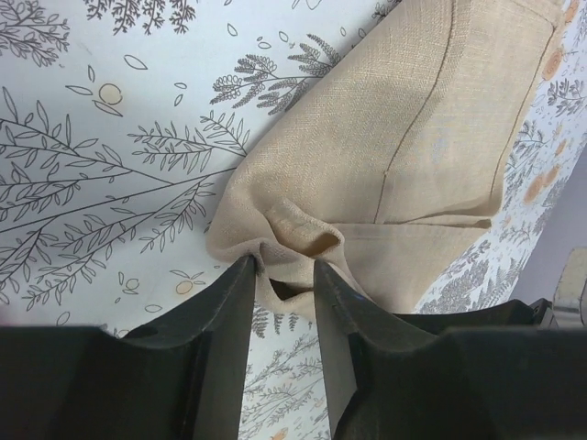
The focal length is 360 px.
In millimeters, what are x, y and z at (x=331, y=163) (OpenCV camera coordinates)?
(25, -33, 196)

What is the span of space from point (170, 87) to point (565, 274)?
17.7 centimetres

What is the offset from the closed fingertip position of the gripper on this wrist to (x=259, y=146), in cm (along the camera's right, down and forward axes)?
(-1.1, -5.4, 1.7)

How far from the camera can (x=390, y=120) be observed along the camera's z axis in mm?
195

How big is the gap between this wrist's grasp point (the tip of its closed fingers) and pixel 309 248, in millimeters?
40

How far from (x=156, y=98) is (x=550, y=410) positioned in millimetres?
142

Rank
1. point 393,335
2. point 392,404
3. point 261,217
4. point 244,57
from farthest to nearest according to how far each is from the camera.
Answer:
point 261,217 → point 244,57 → point 393,335 → point 392,404

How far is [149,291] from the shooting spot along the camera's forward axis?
0.561ft

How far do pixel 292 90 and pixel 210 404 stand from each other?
0.142 meters

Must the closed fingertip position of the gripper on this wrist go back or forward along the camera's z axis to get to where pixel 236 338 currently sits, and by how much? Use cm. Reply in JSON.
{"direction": "back", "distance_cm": 5.7}

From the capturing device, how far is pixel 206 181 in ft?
0.536

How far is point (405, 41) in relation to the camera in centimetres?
16.8

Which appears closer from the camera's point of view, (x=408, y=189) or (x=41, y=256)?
(x=41, y=256)

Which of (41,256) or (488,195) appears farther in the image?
(488,195)

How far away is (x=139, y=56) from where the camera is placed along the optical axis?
0.126 m

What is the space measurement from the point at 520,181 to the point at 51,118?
42.6 cm

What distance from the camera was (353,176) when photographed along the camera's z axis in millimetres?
214

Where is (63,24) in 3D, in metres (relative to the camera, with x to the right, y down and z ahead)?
(-0.069, -0.062, 0.110)

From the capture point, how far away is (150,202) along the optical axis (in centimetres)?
15.2

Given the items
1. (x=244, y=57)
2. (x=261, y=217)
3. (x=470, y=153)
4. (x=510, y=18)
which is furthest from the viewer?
(x=470, y=153)

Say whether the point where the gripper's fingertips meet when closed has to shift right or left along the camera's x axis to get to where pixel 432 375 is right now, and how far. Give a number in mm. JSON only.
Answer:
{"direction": "right", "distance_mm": 16}

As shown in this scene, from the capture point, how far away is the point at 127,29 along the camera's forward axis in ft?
0.395

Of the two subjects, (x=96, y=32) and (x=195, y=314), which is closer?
(x=195, y=314)

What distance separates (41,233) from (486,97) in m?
0.292

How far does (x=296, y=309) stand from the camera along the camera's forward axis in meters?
0.207

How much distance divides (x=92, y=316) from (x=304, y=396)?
213mm

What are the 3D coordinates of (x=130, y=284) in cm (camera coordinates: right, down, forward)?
(-7.1, 2.8, 16.4)
